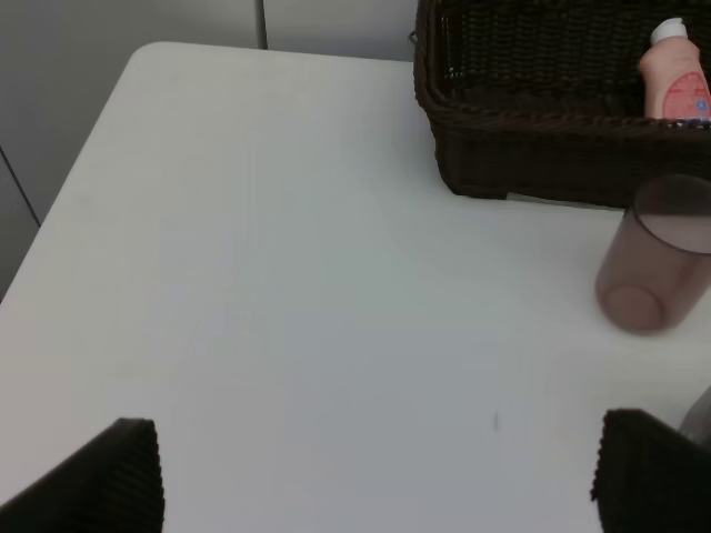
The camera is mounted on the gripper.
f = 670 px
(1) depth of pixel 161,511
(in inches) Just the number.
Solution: 4.8
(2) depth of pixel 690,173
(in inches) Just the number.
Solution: 19.4
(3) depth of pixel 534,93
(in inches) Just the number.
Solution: 24.5
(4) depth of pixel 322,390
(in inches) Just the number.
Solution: 17.2
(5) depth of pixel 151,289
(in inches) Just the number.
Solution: 18.9
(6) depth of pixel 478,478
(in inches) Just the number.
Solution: 15.9
